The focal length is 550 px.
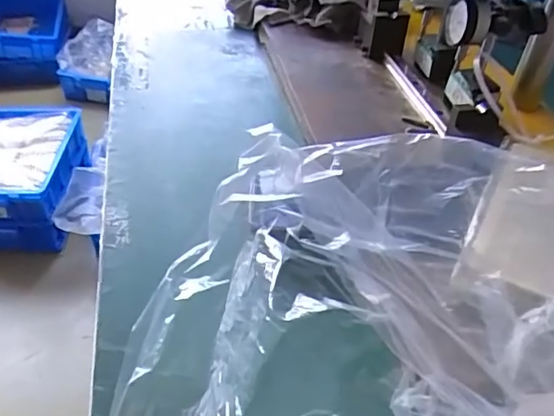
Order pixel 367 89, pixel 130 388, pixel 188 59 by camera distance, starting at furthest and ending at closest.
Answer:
pixel 188 59
pixel 367 89
pixel 130 388

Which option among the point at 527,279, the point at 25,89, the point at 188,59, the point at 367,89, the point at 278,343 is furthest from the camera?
the point at 25,89

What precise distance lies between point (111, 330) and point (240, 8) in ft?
1.835

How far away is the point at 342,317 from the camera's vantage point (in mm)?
287

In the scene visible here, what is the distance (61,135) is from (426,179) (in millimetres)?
1478

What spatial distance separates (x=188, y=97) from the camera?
60.0 centimetres

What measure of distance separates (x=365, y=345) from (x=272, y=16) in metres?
0.531

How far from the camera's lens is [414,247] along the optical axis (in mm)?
320

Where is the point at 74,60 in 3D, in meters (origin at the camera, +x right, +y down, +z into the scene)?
(-0.805, -0.585, 2.148)

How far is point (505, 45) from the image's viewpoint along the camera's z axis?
68.7cm

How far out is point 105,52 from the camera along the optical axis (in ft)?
6.982

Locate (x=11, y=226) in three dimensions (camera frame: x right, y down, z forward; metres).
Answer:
(-0.695, 0.050, 1.405)

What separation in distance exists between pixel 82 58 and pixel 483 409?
7.040 feet

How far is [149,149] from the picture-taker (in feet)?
1.749

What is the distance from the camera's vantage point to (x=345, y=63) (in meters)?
0.634

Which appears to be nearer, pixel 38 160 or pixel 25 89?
pixel 38 160

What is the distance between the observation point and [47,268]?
142.1 cm

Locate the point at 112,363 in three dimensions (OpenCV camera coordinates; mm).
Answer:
(-104, 97, 341)

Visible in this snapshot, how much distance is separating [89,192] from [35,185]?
13.8 centimetres

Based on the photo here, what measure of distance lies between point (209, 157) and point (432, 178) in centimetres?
25.2

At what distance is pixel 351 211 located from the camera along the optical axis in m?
0.306

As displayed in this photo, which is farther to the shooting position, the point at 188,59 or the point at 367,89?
the point at 188,59

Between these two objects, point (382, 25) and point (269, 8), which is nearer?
point (382, 25)
